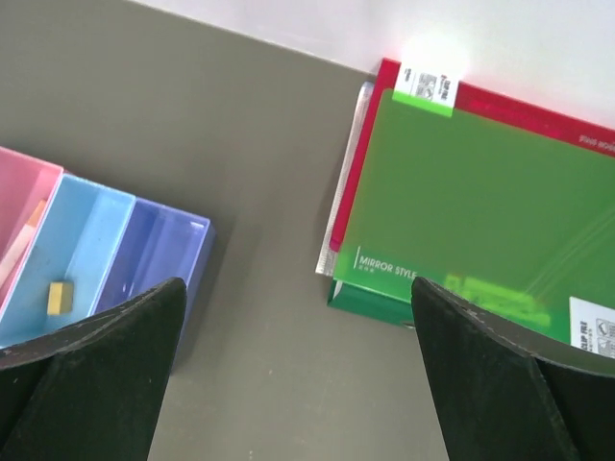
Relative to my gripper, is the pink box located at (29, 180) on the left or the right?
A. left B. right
A. left
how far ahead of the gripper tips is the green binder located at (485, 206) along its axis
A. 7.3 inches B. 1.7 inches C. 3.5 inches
A. 7.3 inches
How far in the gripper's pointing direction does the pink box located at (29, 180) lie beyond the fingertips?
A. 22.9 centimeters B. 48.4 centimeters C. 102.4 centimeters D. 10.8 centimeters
A. 22.9 centimeters
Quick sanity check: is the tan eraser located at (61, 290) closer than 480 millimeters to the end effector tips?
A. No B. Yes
B. Yes
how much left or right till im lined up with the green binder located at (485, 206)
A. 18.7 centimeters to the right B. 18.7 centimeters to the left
A. 18.7 centimeters to the right
